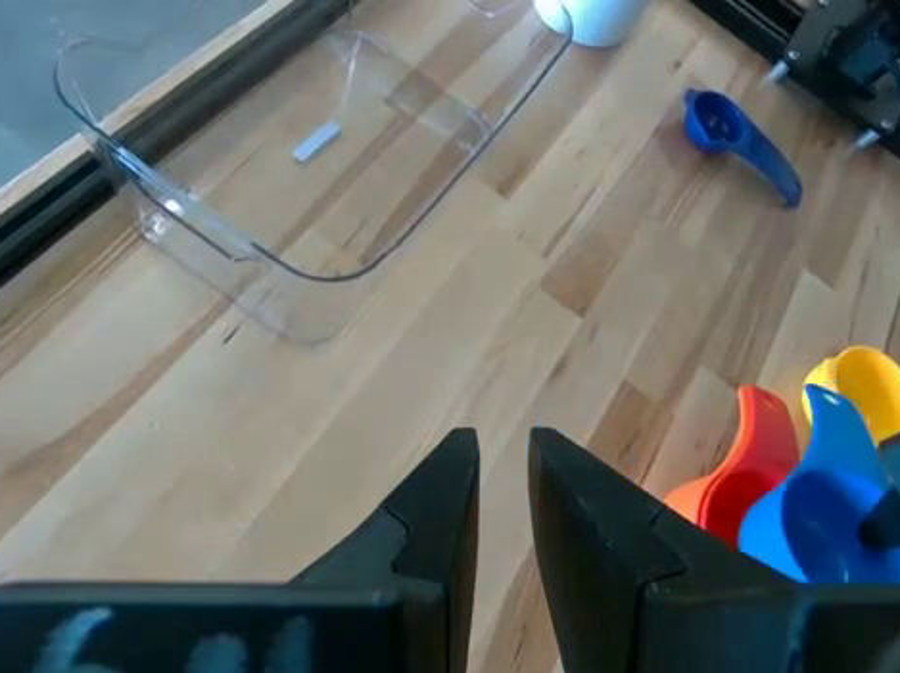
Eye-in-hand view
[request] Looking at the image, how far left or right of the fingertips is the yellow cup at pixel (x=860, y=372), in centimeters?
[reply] right by 28.0
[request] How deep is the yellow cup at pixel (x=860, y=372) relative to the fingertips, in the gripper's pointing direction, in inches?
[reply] 12.3
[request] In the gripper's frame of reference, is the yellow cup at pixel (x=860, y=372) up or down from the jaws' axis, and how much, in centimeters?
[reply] down by 11.0
